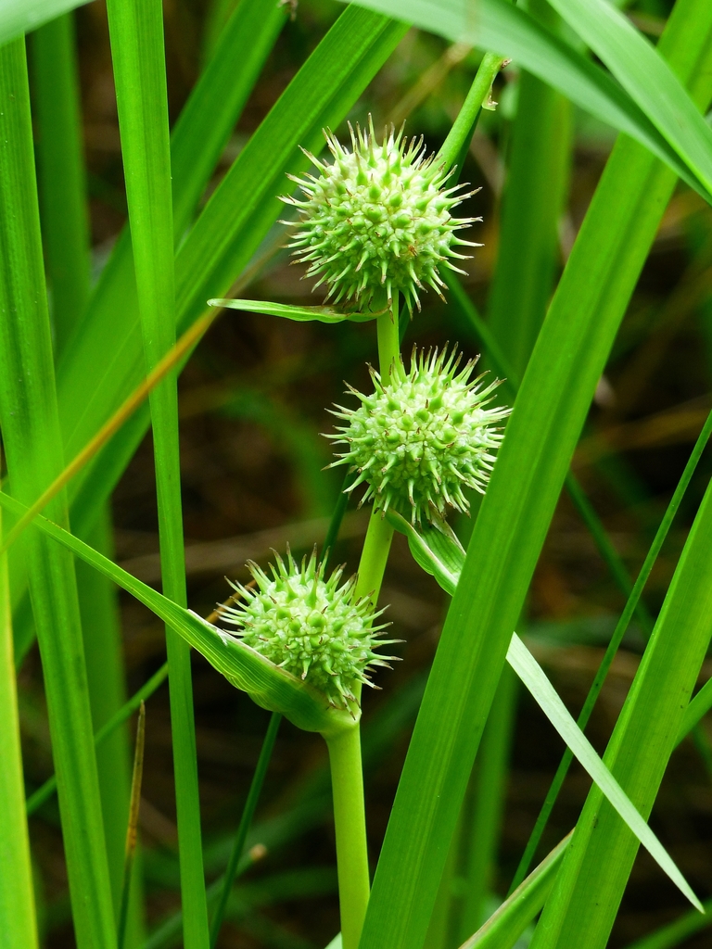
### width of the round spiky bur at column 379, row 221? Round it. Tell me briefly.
I'd say 2 centimeters.

